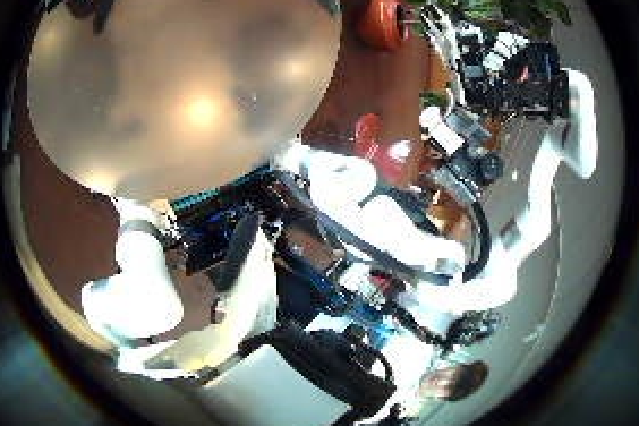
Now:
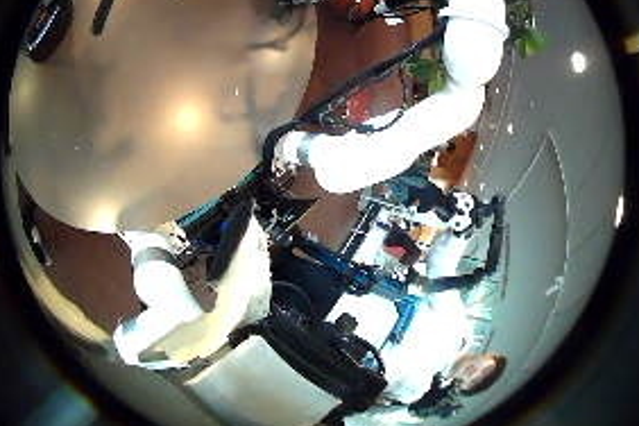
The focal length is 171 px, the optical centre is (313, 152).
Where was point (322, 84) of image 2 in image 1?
[336, 107]
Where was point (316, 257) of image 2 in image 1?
[298, 271]
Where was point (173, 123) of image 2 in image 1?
[187, 111]
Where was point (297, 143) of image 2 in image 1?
[301, 156]
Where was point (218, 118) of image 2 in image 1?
[230, 117]
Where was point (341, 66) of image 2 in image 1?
[357, 90]
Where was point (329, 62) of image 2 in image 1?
[347, 84]
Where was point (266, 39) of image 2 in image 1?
[289, 52]
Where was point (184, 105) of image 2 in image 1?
[201, 97]
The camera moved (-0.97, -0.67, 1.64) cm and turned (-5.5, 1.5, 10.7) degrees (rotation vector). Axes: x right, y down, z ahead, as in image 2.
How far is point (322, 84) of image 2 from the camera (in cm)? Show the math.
Match in image 1: (336, 107)
Lens distortion: small
Without the rotation = (336, 107) rotated by (5.5, -1.5, -10.7) degrees = (322, 86)
Disparity in y = 86 − 84 = 2 px, too small to triangulate
Depth by eye ≈ 172.7 cm
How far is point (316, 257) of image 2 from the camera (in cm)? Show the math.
Match in image 1: (298, 271)
Lens distortion: too large to triangulate
Depth by eye ≈ 70.5 cm
